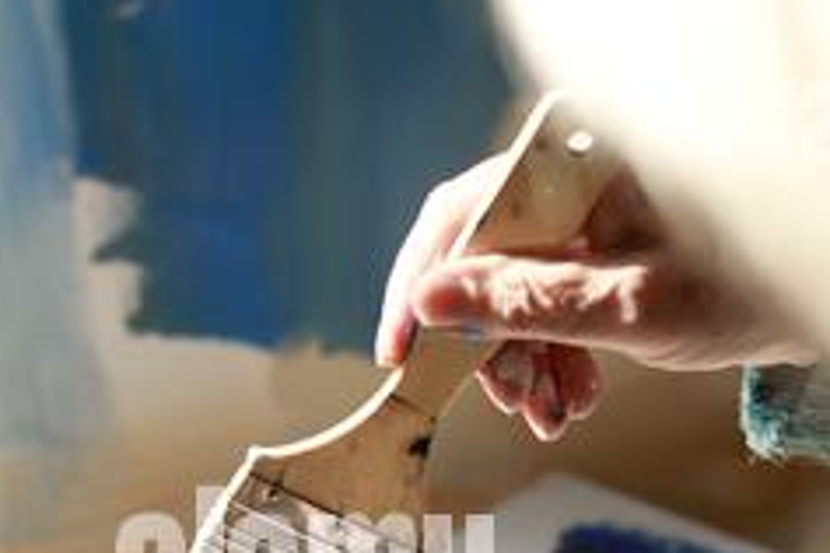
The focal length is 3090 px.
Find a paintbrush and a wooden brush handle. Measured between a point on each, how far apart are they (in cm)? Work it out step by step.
Paintbrush: pixel (355, 474), depth: about 86.0 cm
Wooden brush handle: pixel (446, 358), depth: about 85.3 cm
Gap in the image plane: about 4.0 cm
Depth gap = 86.0 - 85.3 = 0.7 cm
Distance = sqrt(gap in the image plane^2 + depth gap^2) = sqrt(4.0^2 + 0.7^2) = 4.1 cm
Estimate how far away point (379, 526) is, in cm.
86.8
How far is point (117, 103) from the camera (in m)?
0.959
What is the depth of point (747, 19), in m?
0.829
